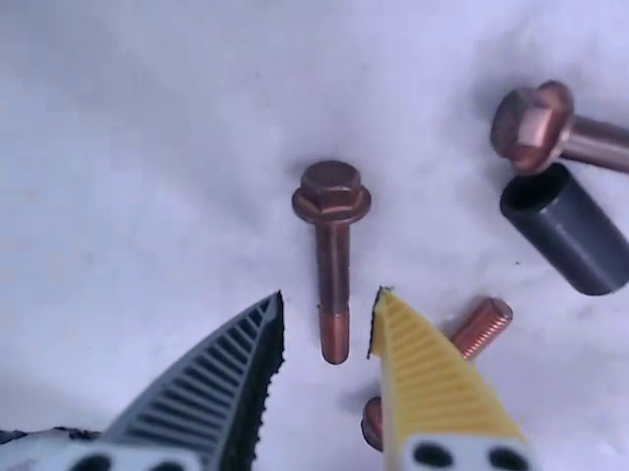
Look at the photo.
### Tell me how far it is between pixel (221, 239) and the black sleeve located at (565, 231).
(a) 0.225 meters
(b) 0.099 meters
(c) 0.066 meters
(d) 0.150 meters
b

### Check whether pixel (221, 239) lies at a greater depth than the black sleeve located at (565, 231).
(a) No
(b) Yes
b

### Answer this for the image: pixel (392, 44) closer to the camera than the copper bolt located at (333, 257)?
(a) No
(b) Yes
b

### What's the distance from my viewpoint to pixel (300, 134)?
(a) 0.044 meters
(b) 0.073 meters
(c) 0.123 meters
c

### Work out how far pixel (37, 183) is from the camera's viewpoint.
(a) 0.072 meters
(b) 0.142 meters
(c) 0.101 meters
b

